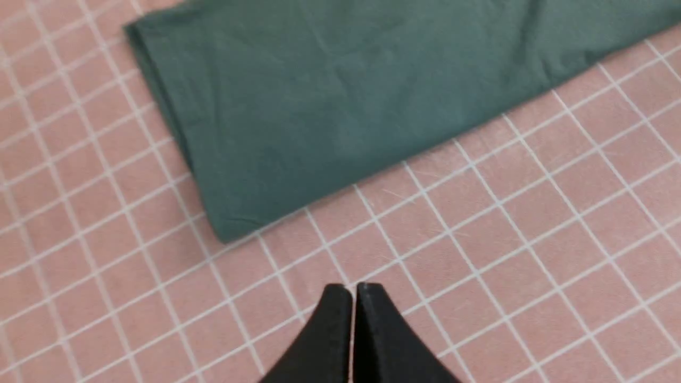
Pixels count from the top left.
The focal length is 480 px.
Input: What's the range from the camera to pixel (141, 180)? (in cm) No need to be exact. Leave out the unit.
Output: 44
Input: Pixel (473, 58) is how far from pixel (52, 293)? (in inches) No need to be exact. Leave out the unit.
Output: 17
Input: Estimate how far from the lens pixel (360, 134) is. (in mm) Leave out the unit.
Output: 423
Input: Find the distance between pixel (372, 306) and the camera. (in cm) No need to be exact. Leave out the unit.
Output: 10
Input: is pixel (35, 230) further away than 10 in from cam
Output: yes
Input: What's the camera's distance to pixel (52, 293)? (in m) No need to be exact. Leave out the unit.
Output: 0.42
